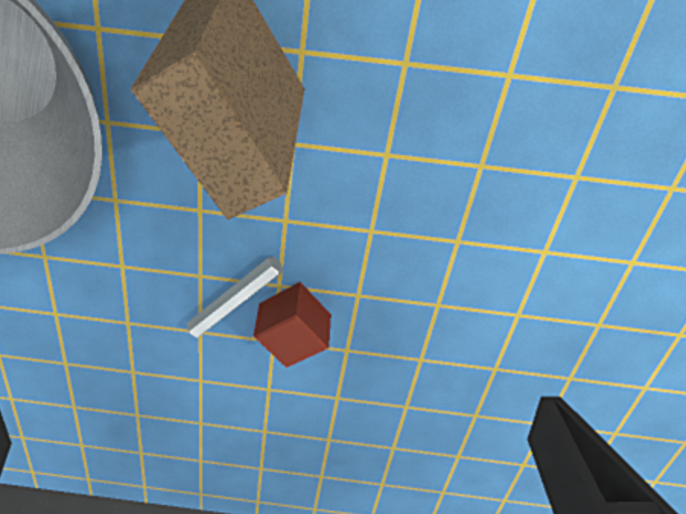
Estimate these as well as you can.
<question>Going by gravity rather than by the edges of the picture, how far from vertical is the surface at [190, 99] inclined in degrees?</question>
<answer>90</answer>
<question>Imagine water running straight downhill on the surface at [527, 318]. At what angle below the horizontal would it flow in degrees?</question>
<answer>0</answer>
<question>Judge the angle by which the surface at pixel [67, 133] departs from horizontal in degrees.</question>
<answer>55</answer>
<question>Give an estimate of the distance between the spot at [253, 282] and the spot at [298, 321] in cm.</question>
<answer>2.6</answer>
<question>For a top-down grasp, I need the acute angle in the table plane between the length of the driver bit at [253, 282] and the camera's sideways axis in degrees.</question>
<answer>44</answer>
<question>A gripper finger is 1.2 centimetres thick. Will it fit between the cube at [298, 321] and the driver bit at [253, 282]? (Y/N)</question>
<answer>N</answer>
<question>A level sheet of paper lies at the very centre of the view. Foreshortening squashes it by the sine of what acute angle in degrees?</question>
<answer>52</answer>
